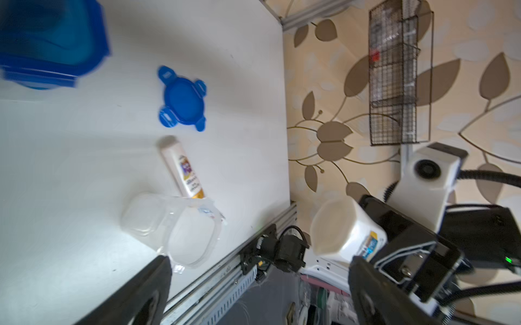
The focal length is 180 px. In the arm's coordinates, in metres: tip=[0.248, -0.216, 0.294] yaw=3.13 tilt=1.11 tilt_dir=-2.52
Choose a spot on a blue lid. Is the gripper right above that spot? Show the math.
Blue lid: at (183, 111)
Going straight down, the gripper lands at: (82, 213)
Error right in the image ≈ 0.131 m
Error up in the image ≈ 0.167 m
Image right, in the arm's axes = (cos(yaw), sin(yaw)) = (cos(3.13), sin(3.13)) = (-1.000, 0.012)
Image up, in the arm's axes = (-sin(yaw), cos(yaw)) = (-0.012, -1.000)
Move = error right × image right + error up × image up = 0.131 × (-1.000, 0.012) + 0.167 × (-0.012, -1.000) = (-0.133, -0.165) m
Target = tip + move = (0.248, -0.216) + (-0.133, -0.165) = (0.115, -0.381) m
Length of the move = √((-0.133)² + (-0.165)²) = 0.212 m
Lined up (within 0.02 m)? 0.212 ≥ 0.02, so no
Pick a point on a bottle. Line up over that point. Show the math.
Bottle: at (172, 152)
Going straight down, the gripper lands at: (82, 213)
Error right in the image ≈ 0.108 m
Error up in the image ≈ 0.086 m
Image right, in the arm's axes = (cos(yaw), sin(yaw)) = (cos(3.13), sin(3.13)) = (-1.000, 0.012)
Image up, in the arm's axes = (-sin(yaw), cos(yaw)) = (-0.012, -1.000)
Move = error right × image right + error up × image up = 0.108 × (-1.000, 0.012) + 0.086 × (-0.012, -1.000) = (-0.109, -0.085) m
Target = tip + move = (0.248, -0.216) + (-0.109, -0.085) = (0.139, -0.301) m
Length of the move = √((-0.109)² + (-0.085)²) = 0.138 m
Lined up already (within 0.02 m)? 0.138 ≥ 0.02, so no
